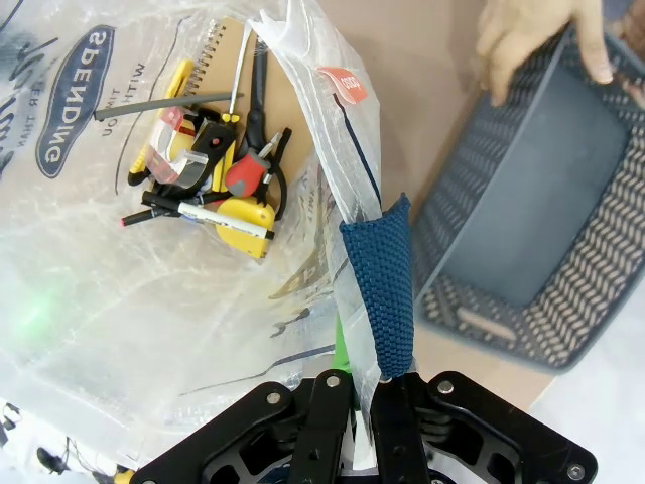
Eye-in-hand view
**I'd like the distance from the camera to point 188,229. Round it. Tell me briefly.**
29 cm, roughly.

**Point 426,82 — depth? Round it. Tell me briefly.**
Roughly 27 cm.

**Is it point 305,436 or point 256,246 that's farther from the camera? Answer in a sentence.**
Point 256,246 sits farther back.

**Depth estimate for point 303,137, please. Round it. Tell me briefly.**
25 cm.

**What is the distance between the camera and point 508,449? Round it. Answer in a sentence.**
The camera is 7 cm from point 508,449.

**Could you work out the distance between point 305,436 and point 303,137? Round it. Tell me briefly.**
Roughly 21 cm.

**Point 528,462: less than 4 cm from camera? True or false?**
False

